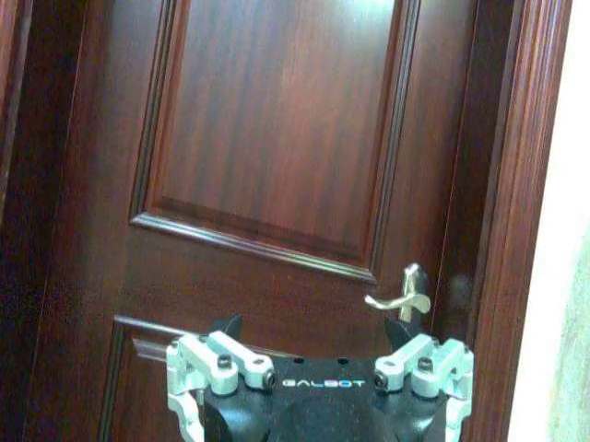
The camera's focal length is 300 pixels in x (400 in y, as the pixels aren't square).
- Please verify whether the lens is less than 0.27 meters from the dark door seen at [277, 138].
(1) No (2) Yes
- (1) No
- What distance separates the spot at pixel [572, 296] from the camera?
(1) 0.104 meters (2) 0.497 meters (3) 0.227 meters
- (2) 0.497 meters
- Camera-to-spot at pixel [278, 76] range?
(1) 0.552 meters (2) 0.261 meters (3) 0.380 meters (4) 0.801 meters
- (1) 0.552 meters
- What's the distance from my viewpoint to the spot at pixel [132, 136]?
(1) 0.253 meters (2) 2.149 meters (3) 0.516 meters (4) 1.053 meters
- (3) 0.516 meters
- What depth would a depth sensor at the camera report for the spot at pixel [29, 180]?
(1) 0.938 meters (2) 0.445 meters (3) 1.976 meters (4) 0.211 meters
- (2) 0.445 meters
